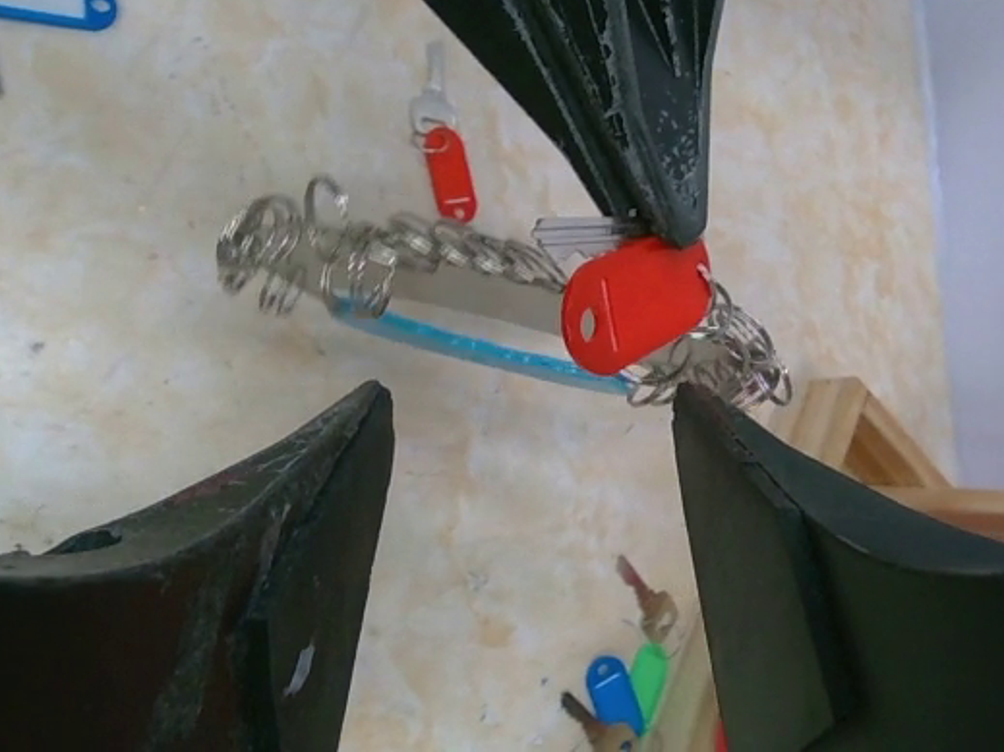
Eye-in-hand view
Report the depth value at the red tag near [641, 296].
The red tag near [641, 296] sits about 14.7 centimeters away.
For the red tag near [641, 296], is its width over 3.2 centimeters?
no
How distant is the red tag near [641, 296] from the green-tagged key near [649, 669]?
I'd say 31.4 centimeters.
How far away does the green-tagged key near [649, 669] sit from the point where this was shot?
I'd estimate 39.1 centimeters.
